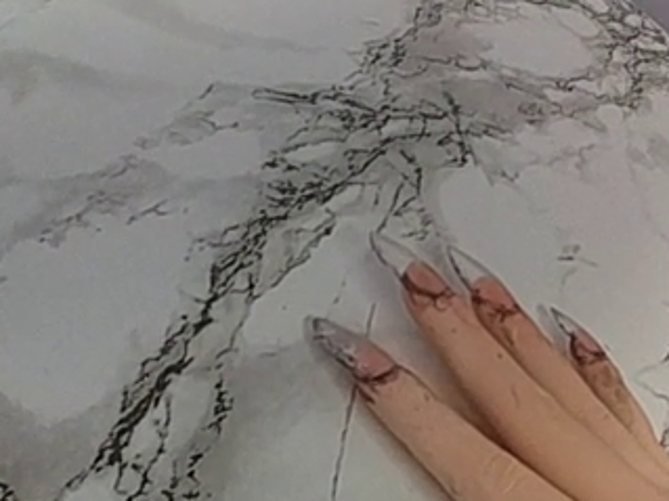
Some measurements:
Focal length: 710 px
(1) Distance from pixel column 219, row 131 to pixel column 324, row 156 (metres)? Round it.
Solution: 0.03
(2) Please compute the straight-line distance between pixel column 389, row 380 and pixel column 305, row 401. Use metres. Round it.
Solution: 0.02
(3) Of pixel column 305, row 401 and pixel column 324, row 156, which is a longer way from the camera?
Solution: pixel column 324, row 156
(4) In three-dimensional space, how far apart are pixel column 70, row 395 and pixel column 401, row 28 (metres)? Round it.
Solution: 0.20
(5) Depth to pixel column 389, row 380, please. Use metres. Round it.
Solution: 0.16
